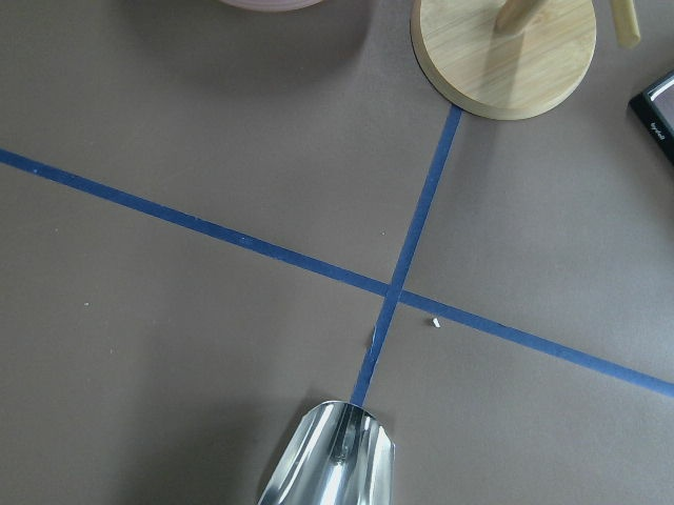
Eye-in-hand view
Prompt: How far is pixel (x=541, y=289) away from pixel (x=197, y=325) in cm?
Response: They're about 26.5 centimeters apart.

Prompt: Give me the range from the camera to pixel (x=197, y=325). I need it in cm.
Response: It's about 36.3 centimeters away.

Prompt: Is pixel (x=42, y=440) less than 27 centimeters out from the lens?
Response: No

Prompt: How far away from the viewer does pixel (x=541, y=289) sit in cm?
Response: About 38.0 centimeters.

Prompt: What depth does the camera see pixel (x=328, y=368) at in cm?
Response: Roughly 36.5 centimeters.

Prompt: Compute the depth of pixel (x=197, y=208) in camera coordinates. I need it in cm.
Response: Looks like 36.9 centimeters.

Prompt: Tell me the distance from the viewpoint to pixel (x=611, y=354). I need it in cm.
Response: Estimated at 37.9 centimeters.

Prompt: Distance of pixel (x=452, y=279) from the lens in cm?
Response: Roughly 37.7 centimeters from the viewpoint.

